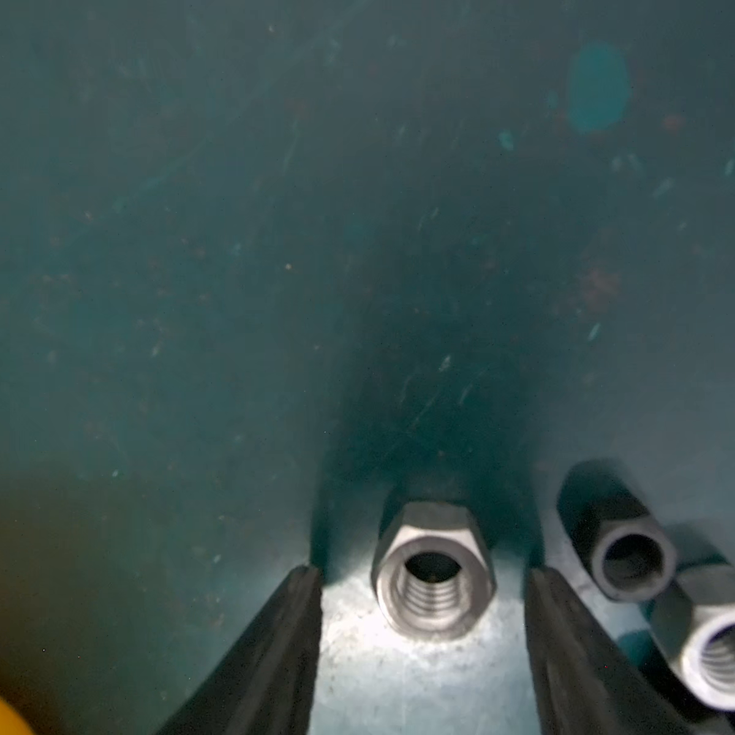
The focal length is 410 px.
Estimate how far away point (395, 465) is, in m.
0.10
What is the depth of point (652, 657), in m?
0.10
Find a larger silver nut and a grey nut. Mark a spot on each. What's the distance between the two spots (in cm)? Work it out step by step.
Larger silver nut: pixel (428, 580), depth ~ 9.6 cm
Grey nut: pixel (620, 539), depth ~ 9.1 cm
Offset across the image ~ 4.3 cm
Depth offset = 9.6 - 9.1 = 0.5 cm
Total distance = sqrt(offset across the image**2 + depth offset**2) = sqrt(4.3**2 + 0.5**2) = 4.3 cm
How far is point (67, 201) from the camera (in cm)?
9.1
